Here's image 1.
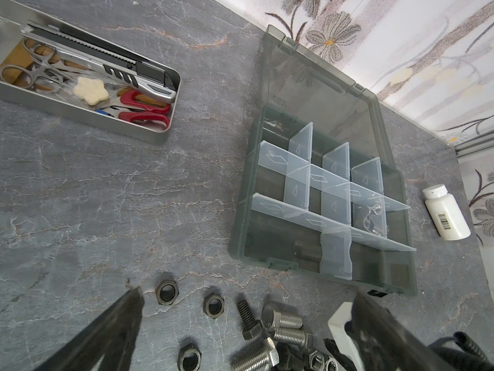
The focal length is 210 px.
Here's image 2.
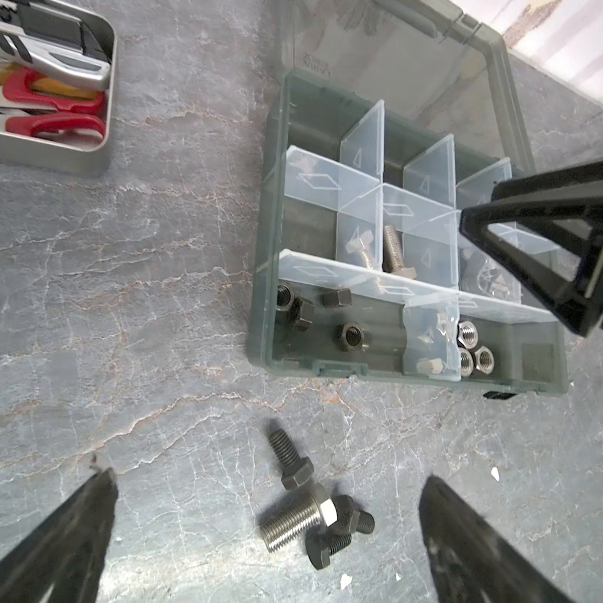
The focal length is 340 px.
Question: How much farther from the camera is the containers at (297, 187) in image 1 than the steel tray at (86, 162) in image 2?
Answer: 88 mm.

